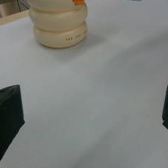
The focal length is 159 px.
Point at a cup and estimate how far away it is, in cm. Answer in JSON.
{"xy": [58, 23], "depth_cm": 25.1}
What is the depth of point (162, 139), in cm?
16.9
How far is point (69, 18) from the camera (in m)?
0.25
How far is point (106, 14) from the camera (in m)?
0.40
